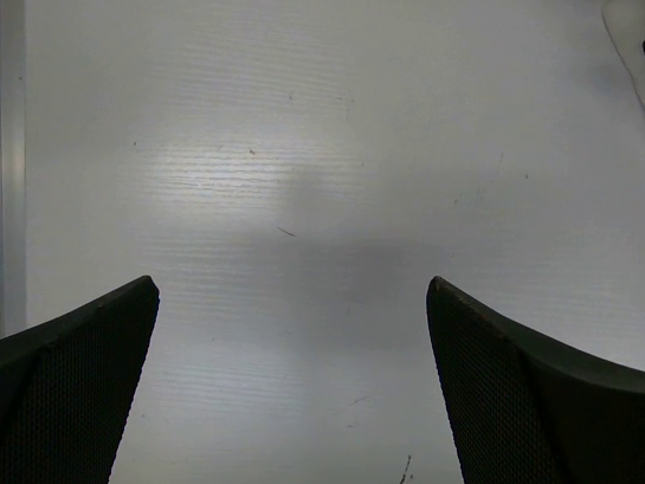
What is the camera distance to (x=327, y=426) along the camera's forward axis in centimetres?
32.6

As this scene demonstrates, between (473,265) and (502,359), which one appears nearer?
(502,359)

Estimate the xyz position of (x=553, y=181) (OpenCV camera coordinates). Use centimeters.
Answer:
(15.5, -4.1, 31.4)

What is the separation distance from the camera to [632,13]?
11.96 inches

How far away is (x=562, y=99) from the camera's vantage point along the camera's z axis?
0.31 metres

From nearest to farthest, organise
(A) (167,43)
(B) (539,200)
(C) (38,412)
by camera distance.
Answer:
1. (C) (38,412)
2. (A) (167,43)
3. (B) (539,200)

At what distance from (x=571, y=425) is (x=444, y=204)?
25.5cm

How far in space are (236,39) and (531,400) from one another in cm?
28.2

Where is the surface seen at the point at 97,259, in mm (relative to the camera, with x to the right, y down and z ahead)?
(-150, 12, 305)

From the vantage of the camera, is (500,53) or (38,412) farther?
(500,53)

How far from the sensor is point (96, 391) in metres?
0.10

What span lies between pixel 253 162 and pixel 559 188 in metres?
0.20

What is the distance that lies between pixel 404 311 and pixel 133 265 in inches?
7.29

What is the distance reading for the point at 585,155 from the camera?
1.028ft

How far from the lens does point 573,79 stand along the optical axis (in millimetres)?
307

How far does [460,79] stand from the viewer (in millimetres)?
304

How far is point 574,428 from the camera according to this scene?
0.07 meters

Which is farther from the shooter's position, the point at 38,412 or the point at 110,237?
the point at 110,237

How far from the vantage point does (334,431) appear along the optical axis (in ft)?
1.07

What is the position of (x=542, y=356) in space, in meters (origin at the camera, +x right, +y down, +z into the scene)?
(0.039, 0.021, 0.084)

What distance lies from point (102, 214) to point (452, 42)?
257 mm

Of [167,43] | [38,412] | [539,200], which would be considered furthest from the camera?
[539,200]

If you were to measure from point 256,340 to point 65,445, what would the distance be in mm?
226
